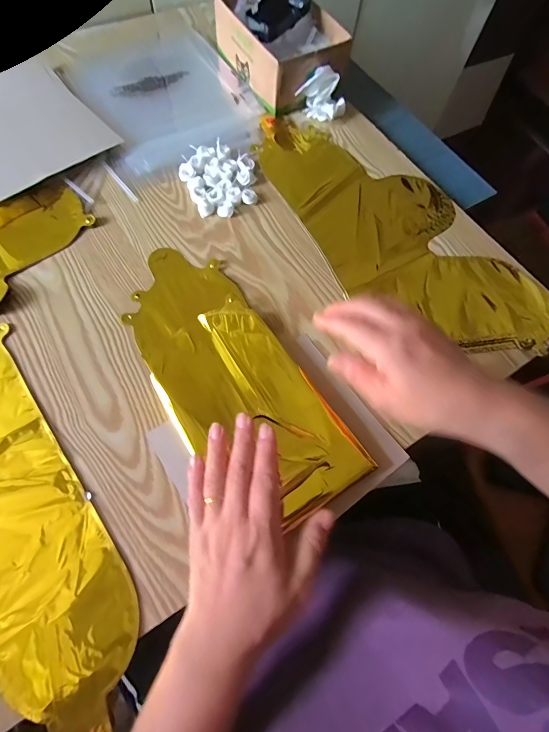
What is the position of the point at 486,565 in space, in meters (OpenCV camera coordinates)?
(0.387, 0.363, 0.646)

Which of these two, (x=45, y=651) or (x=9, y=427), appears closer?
(x=45, y=651)

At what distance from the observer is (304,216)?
0.457 m

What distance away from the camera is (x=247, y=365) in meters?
0.362

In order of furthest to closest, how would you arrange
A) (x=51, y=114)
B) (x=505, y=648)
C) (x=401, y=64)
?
1. (x=401, y=64)
2. (x=51, y=114)
3. (x=505, y=648)

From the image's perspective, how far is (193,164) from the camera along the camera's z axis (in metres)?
0.469

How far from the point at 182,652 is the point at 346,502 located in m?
0.164

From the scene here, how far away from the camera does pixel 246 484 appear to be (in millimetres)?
264

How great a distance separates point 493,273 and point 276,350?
29.4 centimetres

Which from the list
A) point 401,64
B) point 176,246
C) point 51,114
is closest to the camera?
point 176,246

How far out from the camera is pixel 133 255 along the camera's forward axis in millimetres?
419

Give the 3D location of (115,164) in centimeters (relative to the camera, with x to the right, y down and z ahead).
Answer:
(-21.1, -26.7, 47.1)

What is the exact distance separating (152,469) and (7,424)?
0.141 meters

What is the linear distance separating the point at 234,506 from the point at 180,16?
82.5 cm

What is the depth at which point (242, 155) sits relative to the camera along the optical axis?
478mm

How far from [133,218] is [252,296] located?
0.614 ft

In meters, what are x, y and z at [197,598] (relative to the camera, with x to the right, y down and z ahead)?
(-0.053, 0.158, 0.242)

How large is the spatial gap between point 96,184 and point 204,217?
5.82 inches

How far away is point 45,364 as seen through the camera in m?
0.360

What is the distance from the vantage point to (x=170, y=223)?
44.2 cm

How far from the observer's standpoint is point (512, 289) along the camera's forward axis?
1.396 ft

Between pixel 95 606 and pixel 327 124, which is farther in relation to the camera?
pixel 327 124
